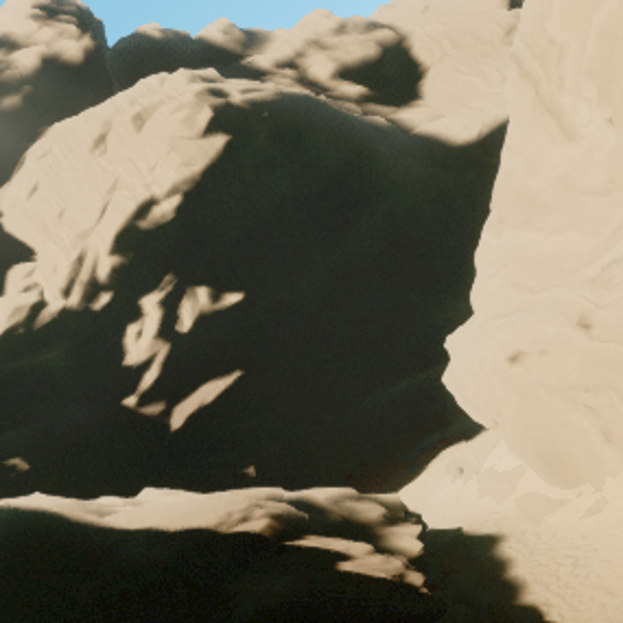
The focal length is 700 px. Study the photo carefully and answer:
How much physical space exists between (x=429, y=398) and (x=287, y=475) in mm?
15735

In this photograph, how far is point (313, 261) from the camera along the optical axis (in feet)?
204

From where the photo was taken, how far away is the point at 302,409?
2279 inches

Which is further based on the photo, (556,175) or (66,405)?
(66,405)

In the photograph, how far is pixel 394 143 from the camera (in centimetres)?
7623

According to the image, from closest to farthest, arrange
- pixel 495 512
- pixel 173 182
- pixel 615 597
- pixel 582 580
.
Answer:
pixel 615 597
pixel 582 580
pixel 495 512
pixel 173 182

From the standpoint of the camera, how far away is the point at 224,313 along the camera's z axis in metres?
55.7

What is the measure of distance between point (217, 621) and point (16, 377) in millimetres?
41475

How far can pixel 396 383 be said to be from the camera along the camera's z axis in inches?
2419

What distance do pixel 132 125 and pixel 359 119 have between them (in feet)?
82.6

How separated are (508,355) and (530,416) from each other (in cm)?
259

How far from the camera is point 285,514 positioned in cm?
2114

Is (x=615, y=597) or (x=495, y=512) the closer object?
(x=615, y=597)

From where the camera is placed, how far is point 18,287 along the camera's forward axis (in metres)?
55.4

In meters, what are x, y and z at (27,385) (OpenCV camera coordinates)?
(-22.88, 5.95, 52.66)

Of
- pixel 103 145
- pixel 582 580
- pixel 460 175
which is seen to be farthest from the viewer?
pixel 460 175

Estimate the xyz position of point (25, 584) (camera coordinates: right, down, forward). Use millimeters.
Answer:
(-8112, 7757, 18421)

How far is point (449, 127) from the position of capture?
78952 millimetres

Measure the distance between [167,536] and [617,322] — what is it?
1839 cm

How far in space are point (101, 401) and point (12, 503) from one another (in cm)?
3186

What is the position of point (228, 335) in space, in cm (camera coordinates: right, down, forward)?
(-706, 194, 5646)

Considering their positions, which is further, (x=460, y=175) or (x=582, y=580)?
(x=460, y=175)

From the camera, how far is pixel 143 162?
57.6m
